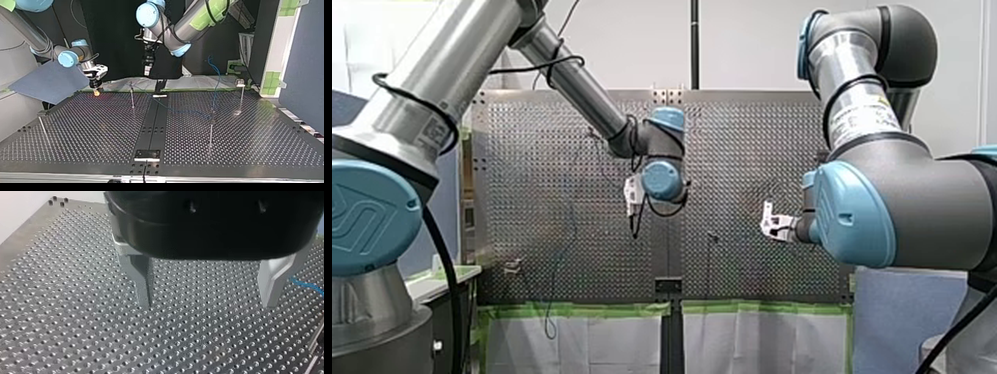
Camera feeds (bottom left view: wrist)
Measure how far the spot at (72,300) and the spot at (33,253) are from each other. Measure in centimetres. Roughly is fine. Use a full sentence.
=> The actual distance between the spot at (72,300) and the spot at (33,253) is close to 17 centimetres.
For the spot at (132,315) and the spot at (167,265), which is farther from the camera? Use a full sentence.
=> Ranking the spot at (132,315) and the spot at (167,265) by depth, the farther comes out as the spot at (167,265).
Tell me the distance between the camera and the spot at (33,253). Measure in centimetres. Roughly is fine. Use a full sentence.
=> Seen from the camera, the spot at (33,253) lies at a depth of 65 centimetres.
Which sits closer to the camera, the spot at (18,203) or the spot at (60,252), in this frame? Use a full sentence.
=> Measured from the camera, the closer of the spot at (18,203) and the spot at (60,252) is the spot at (60,252).
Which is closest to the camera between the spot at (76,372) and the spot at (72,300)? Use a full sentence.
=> Looking at the spot at (76,372) and the spot at (72,300), what sits nearer the lens is the spot at (76,372).
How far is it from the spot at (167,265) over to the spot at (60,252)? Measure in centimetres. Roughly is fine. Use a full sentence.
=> The spot at (167,265) and the spot at (60,252) sit about 22 centimetres from each other.
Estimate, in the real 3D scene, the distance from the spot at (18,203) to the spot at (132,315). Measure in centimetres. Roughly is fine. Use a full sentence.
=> Between the spot at (18,203) and the spot at (132,315), the distance is 116 centimetres.
